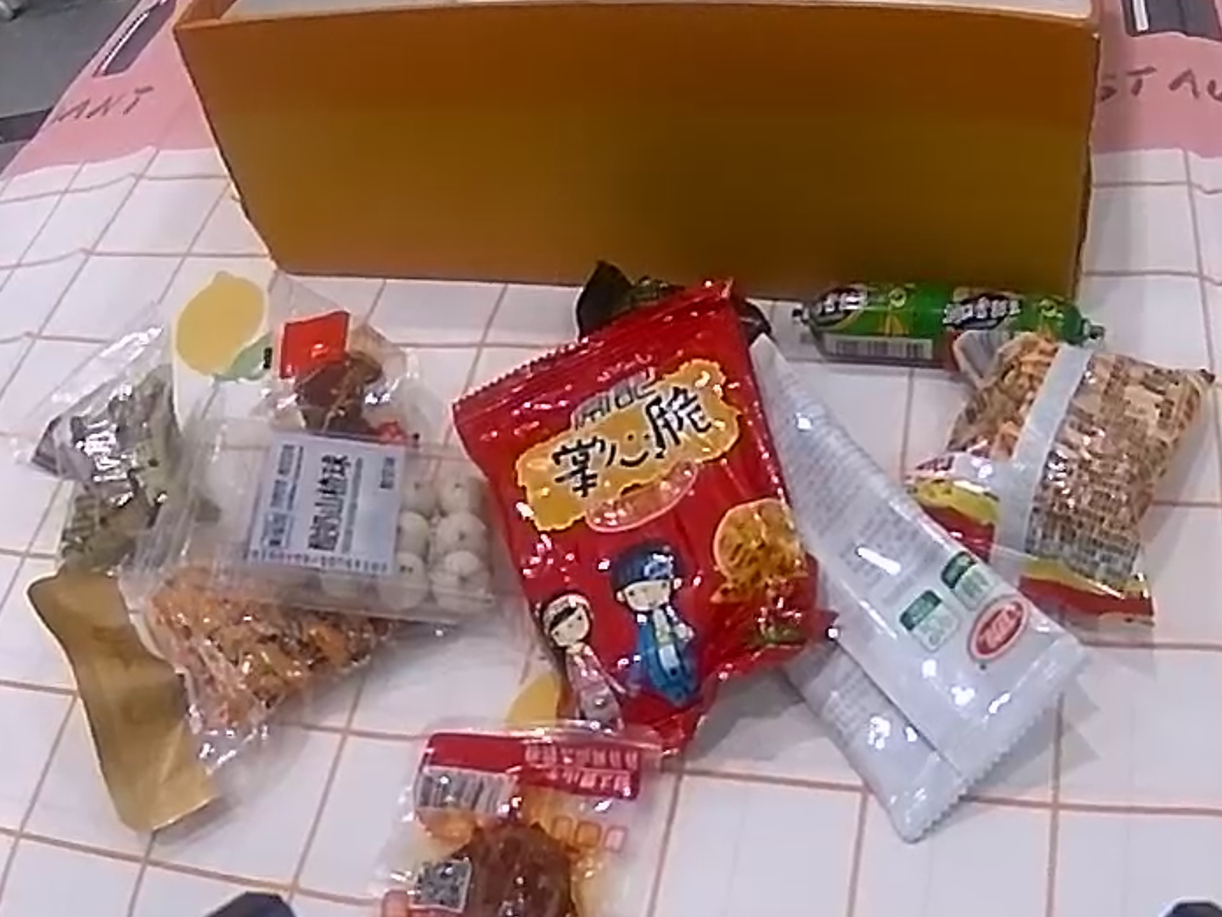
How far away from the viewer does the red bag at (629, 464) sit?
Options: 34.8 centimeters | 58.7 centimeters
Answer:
34.8 centimeters
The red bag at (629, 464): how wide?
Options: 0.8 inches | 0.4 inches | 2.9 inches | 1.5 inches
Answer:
2.9 inches
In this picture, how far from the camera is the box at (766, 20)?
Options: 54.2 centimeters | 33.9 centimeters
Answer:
33.9 centimeters
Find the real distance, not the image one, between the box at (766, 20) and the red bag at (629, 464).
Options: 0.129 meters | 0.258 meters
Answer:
0.129 meters
